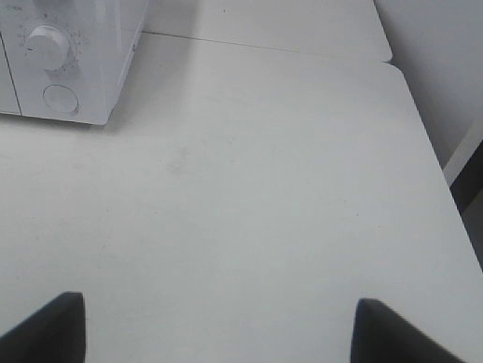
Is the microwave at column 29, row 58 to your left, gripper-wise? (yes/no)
yes
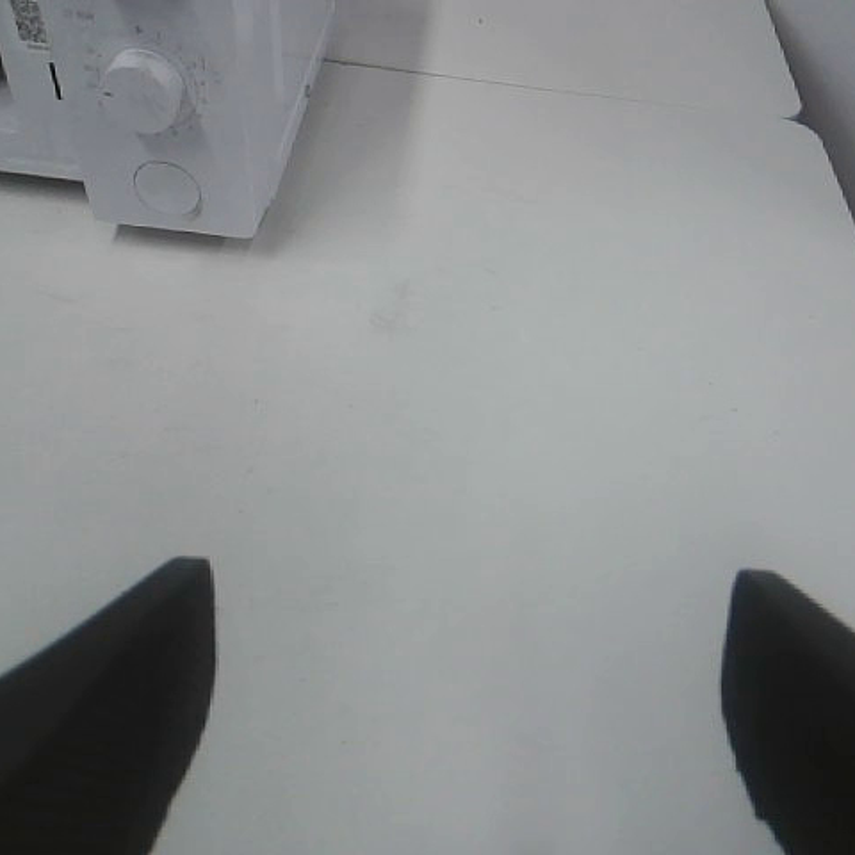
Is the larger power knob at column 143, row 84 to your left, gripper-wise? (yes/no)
yes
